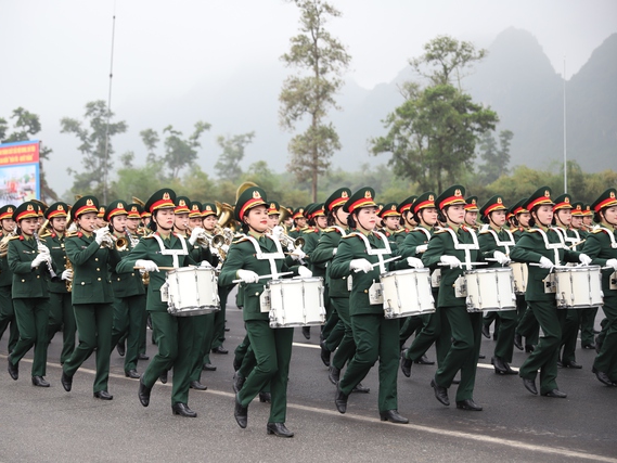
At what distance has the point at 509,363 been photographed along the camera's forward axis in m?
10.6

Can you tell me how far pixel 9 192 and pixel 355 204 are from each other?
27155mm

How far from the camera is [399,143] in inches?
1855

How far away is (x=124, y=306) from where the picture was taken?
36.2ft

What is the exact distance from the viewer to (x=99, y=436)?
7.24 metres

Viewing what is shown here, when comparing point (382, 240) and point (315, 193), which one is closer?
point (382, 240)

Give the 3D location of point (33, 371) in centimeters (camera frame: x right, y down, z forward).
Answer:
(-355, 180, 1003)

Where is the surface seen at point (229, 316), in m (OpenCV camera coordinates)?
(-1.87, 2.00, 18.46)

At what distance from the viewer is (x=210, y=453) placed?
6.59 m

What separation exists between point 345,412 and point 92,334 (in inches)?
124

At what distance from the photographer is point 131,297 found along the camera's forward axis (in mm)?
10848

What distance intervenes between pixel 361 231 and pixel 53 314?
18.1 feet

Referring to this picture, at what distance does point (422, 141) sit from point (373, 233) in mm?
40893

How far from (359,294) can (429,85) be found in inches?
1863

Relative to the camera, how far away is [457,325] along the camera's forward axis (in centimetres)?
835

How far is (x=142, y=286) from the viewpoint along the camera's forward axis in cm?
1081

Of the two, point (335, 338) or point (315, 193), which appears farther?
point (315, 193)

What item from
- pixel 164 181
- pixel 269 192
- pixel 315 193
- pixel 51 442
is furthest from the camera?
pixel 164 181

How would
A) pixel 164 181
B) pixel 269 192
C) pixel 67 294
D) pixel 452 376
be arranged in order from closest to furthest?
pixel 452 376
pixel 67 294
pixel 269 192
pixel 164 181

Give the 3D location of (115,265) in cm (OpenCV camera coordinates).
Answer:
(-241, 42, 974)

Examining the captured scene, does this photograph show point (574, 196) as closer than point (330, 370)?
No

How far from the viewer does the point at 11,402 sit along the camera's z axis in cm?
883

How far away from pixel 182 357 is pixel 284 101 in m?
36.2
